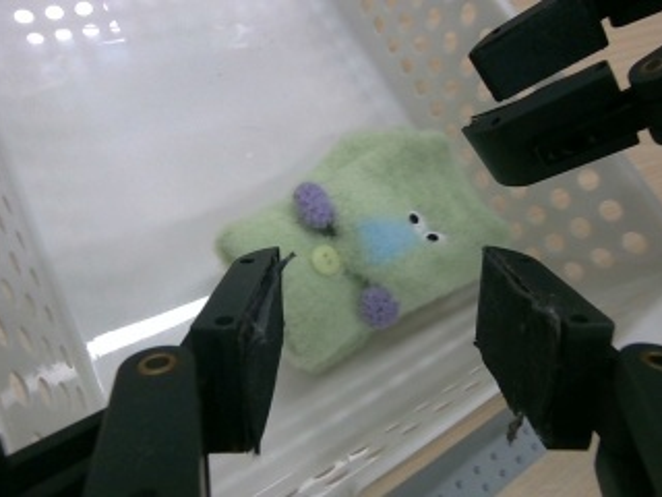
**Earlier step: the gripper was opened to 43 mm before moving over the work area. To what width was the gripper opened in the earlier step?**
It was opened to 43 mm.

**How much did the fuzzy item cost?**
I can't tell its price from the photo.

**Depth estimate for the basket floor at (137,135), please. Use a full sentence.**
The distance from the camera to the basket floor at (137,135) comes out to 21.1cm.

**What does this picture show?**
A fuzzy green item with two small eyes, a light blue patch, purple tufts and a button lies in a white plastic basket with holes in its sides, with black gripper parts around it.

